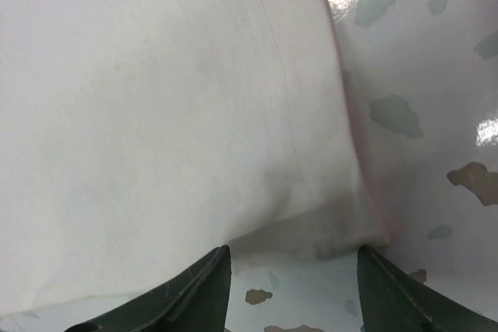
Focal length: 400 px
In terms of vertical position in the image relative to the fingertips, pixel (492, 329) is further down.
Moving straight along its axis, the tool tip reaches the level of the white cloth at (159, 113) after 1.6 inches.
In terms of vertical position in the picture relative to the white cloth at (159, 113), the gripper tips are further down.
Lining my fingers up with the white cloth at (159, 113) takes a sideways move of 2.0 inches left.
